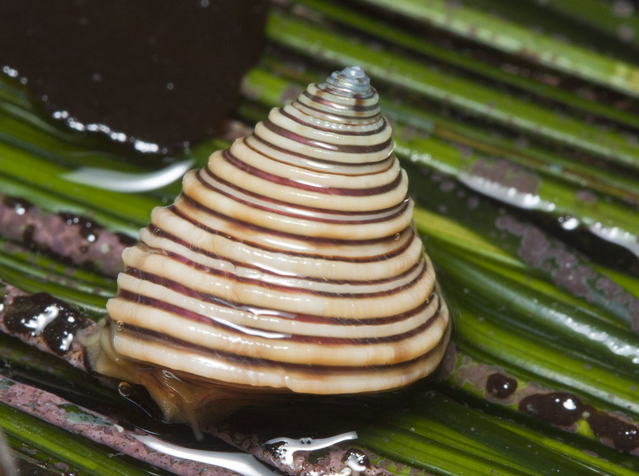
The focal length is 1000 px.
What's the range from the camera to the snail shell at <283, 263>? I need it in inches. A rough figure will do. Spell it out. Two inches
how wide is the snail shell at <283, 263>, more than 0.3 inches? Yes
